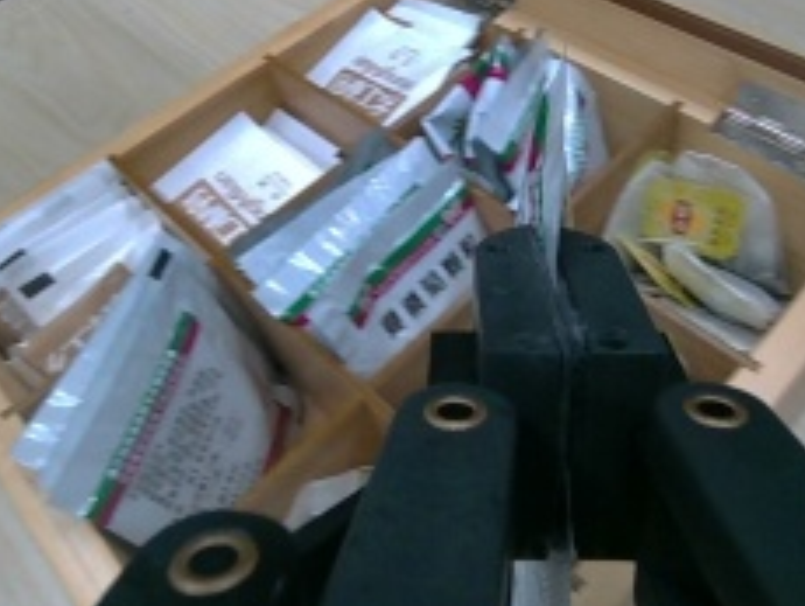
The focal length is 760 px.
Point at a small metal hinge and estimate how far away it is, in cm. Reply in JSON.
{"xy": [768, 124], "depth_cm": 24.3}
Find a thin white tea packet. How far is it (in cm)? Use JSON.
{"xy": [243, 173], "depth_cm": 28.4}
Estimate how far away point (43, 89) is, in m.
0.425
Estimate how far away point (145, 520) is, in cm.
19.2
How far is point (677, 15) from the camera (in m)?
0.258
